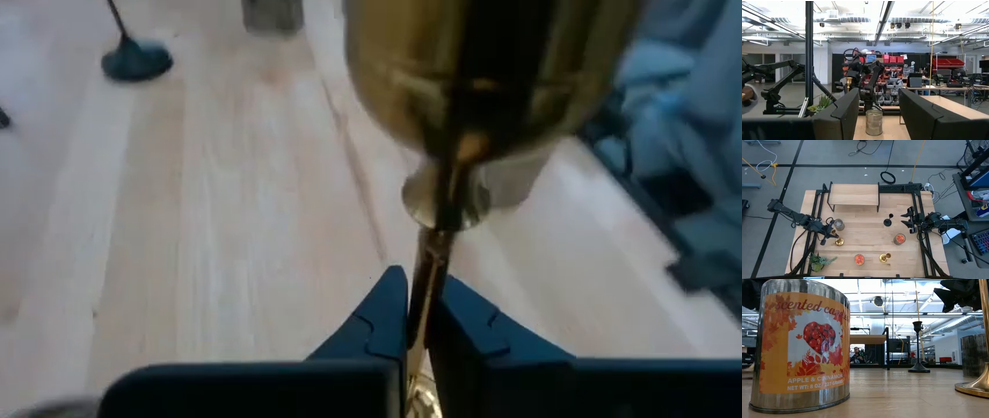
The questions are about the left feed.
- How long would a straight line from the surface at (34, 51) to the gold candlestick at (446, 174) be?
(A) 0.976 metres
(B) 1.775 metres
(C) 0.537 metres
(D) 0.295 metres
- C
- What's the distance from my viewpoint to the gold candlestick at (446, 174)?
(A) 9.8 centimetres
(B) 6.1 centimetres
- B
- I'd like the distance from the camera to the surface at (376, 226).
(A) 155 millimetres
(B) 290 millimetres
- B
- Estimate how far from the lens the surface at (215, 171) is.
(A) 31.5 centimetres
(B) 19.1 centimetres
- A
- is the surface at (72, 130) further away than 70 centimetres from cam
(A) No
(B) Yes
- A
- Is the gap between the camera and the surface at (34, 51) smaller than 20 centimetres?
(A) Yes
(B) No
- B
